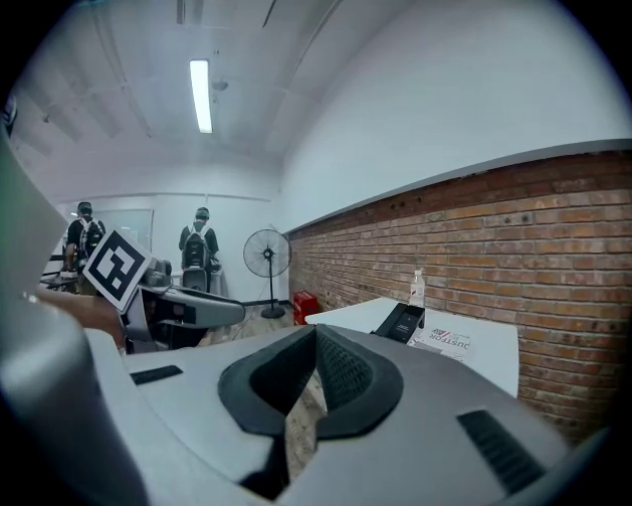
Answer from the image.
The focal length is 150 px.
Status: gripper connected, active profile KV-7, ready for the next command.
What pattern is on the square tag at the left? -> It has a blocky black and white pattern, like a printed marker code.
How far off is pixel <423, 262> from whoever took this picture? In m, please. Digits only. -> 0.76
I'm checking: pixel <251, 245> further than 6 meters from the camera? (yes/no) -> no
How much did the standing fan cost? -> The photo can't show what the fan cost, so I can't tell.
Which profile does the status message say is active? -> The active profile is KV-7.
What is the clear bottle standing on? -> The white table
